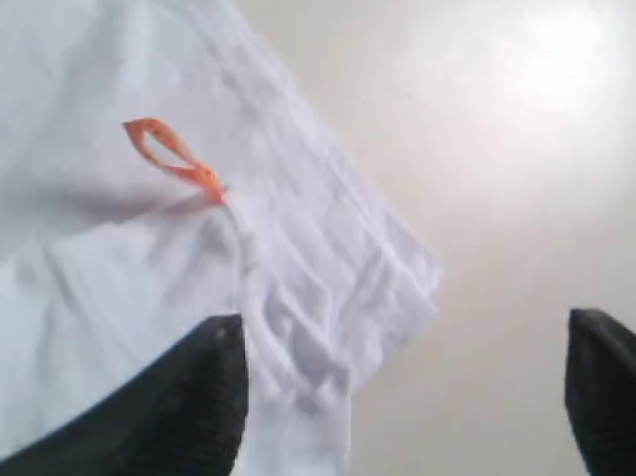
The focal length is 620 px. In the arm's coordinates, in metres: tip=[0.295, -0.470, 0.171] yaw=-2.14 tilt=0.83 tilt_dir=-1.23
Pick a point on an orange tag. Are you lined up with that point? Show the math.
Orange tag: at (170, 156)
Going straight down, the gripper lands at: (162, 358)
Error right in the picture ≈ -0.005 m
Error up in the picture ≈ 0.092 m
Picture right, in the arm's axes = (cos(yaw), sin(yaw)) = (cos(-2.14), sin(-2.14)) = (-0.539, -0.842)
Picture up, in the arm's axes = (-sin(yaw), cos(yaw)) = (0.842, -0.539)
Move = error right × picture right + error up × picture up = -0.005 × (-0.539, -0.842) + 0.092 × (0.842, -0.539) = (0.080, -0.045) m
New position = tip + move = (0.295, -0.470) + (0.080, -0.045) = (0.375, -0.515) m
Distance to move = √(0.080² + (-0.045)²) = 0.092 m
Lined up (within 0.02 m)? 0.092 ≥ 0.02, so no
